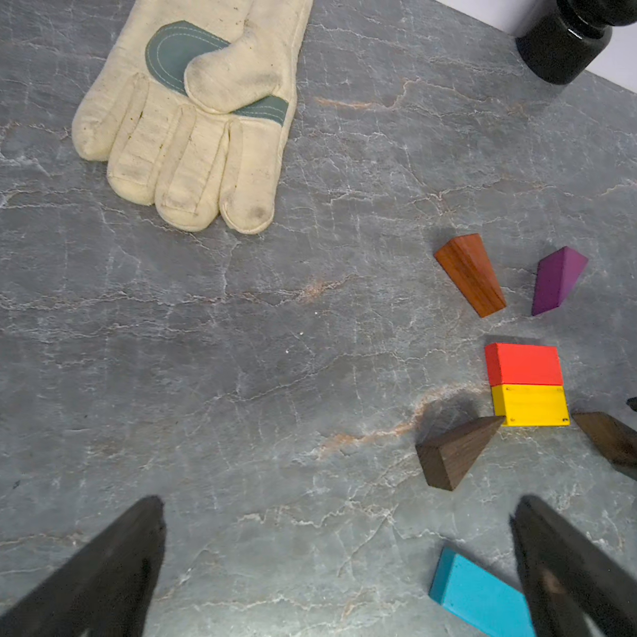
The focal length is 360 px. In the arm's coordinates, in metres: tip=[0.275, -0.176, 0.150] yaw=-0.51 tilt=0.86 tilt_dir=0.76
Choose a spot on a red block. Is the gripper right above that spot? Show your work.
Red block: pixel (516, 363)
Spot straight below the gripper: (259, 480)
Error right in the picture ≈ 0.190 m
Error up in the picture ≈ 0.073 m
Picture right, in the arm's axes = (cos(yaw), sin(yaw)) = (cos(-0.51), sin(-0.51)) = (0.873, -0.488)
Picture up, in the arm's axes = (-sin(yaw), cos(yaw)) = (0.488, 0.873)
Move = error right · picture right + error up · picture up = 0.190 · (0.873, -0.488) + 0.073 · (0.488, 0.873) = (0.201, -0.029) m
Target = tip + move = (0.275, -0.176) + (0.201, -0.029) = (0.476, -0.205) m
Length of the move = √(0.201² + (-0.029)²) = 0.203 m
Lined up (within 0.02 m)? 0.203 ≥ 0.02, so no
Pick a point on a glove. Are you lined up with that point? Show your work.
Glove: pixel (190, 153)
Spot straight below the gripper: (259, 480)
Error right in the picture ≈ -0.062 m
Error up in the picture ≈ 0.198 m
Picture right, in the arm's axes = (cos(yaw), sin(yaw)) = (cos(-0.51), sin(-0.51)) = (0.873, -0.488)
Picture up, in the arm's axes = (-sin(yaw), cos(yaw)) = (0.488, 0.873)
Move = error right · picture right + error up · picture up = -0.062 · (0.873, -0.488) + 0.198 · (0.488, 0.873) = (0.042, 0.203) m
Target = tip + move = (0.275, -0.176) + (0.042, 0.203) = (0.317, 0.027) m
Length of the move = √(0.042² + 0.203²) = 0.207 m
Lined up (within 0.02 m)? 0.207 ≥ 0.02, so no
